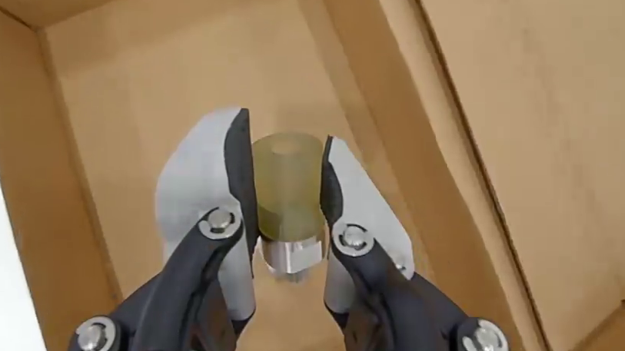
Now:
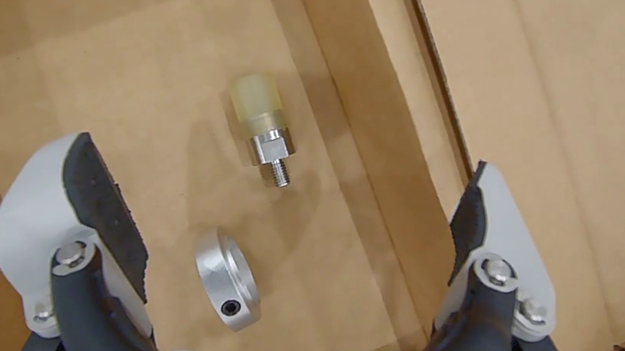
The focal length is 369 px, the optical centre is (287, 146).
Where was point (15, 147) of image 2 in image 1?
[100, 138]
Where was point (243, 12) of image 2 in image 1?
[280, 24]
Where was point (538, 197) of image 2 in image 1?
[534, 164]
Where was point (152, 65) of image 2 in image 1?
[208, 70]
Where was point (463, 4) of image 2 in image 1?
[461, 6]
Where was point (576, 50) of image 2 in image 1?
[565, 40]
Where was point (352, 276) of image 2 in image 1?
hidden
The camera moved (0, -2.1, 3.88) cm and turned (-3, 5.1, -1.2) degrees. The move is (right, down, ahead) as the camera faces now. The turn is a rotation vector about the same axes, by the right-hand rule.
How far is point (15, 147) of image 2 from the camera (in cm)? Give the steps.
In image 1: (100, 138)
Lens distortion: too large to triangulate
Estimated depth ≈ 19.6 cm
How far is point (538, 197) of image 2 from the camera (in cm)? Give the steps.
In image 1: (534, 164)
Lens distortion: small
Without the rotation = (534, 164) rotated by (3, -5.1, 1.2) degrees = (488, 149)
Shift in x = 488 − 538 = -50 px
Pixels from centre = 488 − 287 = 201 px
Depth = (focal length × move right − pixels from centre × move ahead) ÷ shift = (369 × 0 − 201 × 3.88) ÷ (-50) = (0 − 779.88) ÷ (-50) = -779.88 ÷ (-50) = 15.6 cm
